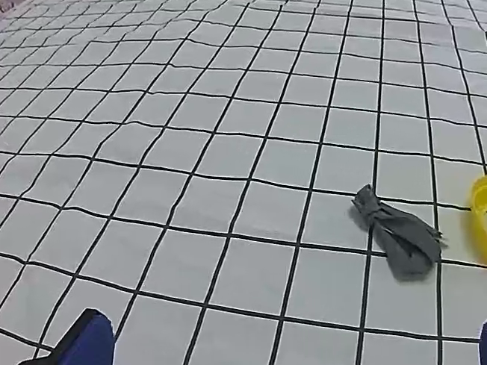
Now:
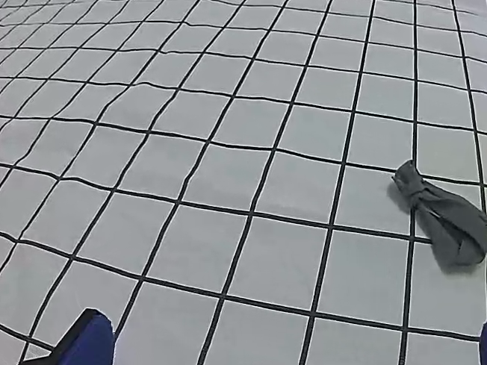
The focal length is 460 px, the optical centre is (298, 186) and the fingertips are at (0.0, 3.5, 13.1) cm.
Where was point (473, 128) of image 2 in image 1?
[430, 153]
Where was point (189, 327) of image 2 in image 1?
[177, 330]
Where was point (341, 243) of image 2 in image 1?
[307, 258]
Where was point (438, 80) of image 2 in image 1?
[399, 111]
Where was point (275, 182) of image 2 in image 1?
[251, 208]
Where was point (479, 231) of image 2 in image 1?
[428, 244]
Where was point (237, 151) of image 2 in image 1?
[217, 182]
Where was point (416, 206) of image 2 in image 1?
[372, 225]
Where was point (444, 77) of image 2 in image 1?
[406, 107]
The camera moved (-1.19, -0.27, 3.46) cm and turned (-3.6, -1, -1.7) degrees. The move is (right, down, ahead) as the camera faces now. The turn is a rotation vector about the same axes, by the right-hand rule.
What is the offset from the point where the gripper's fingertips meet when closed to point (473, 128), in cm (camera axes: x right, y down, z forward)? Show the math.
Match in image 1: (430, 153)
Lens distortion: too large to triangulate
Depth by eye ~ 27.6 cm
Right of the camera ~ 11.2 cm
Down from the camera ~ -3.7 cm
From the fingertips = (right, down, depth) - fingertips = (11.2, -3.7, 27.6) - (0.0, 3.5, 13.1) = (11.2, -7.2, 14.5) cm
Between the fingers? no
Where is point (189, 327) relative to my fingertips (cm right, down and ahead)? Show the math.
Match in image 1: (177, 330)
Lens distortion: too large to triangulate
Depth by eye ~ 18.1 cm
Right of the camera ~ -4.6 cm
Down from the camera ~ 5.9 cm
From the fingertips = (right, down, depth) - fingertips = (-4.6, 5.9, 18.1) - (0.0, 3.5, 13.1) = (-4.6, 2.4, 5.0) cm
Between the fingers? no
